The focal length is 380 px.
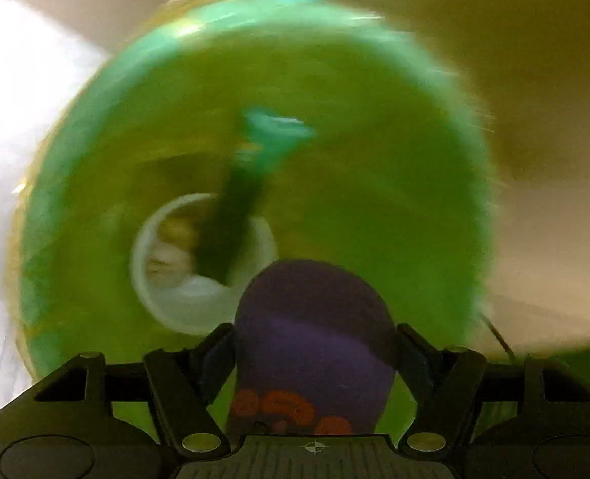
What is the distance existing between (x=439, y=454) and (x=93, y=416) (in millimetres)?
66

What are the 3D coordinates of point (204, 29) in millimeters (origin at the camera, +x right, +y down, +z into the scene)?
(-46, -104, 165)

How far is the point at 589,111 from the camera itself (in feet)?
0.597

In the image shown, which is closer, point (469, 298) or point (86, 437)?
point (86, 437)

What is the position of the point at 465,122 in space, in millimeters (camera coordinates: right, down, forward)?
(122, -84, 245)

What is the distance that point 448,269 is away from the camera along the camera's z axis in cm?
30.8

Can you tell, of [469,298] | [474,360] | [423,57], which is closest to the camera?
[474,360]

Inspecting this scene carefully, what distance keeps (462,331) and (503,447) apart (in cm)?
27.5

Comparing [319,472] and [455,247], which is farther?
[455,247]

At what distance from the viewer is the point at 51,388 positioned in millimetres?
73

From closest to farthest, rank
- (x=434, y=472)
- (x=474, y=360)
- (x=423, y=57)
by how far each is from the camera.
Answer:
1. (x=434, y=472)
2. (x=474, y=360)
3. (x=423, y=57)

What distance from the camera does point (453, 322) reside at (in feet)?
1.011

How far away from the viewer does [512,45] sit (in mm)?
179

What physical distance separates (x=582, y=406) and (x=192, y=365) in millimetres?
98

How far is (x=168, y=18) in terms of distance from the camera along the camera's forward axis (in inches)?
6.17

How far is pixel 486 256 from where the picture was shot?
29.2 cm

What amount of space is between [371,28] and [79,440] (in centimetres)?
23.6

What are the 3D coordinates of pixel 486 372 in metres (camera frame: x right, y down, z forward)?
(0.049, 0.034, 0.085)

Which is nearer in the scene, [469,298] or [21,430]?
[21,430]

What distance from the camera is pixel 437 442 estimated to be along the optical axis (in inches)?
2.32

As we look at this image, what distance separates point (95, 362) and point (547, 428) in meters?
0.106

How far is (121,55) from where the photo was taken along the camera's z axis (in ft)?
0.488
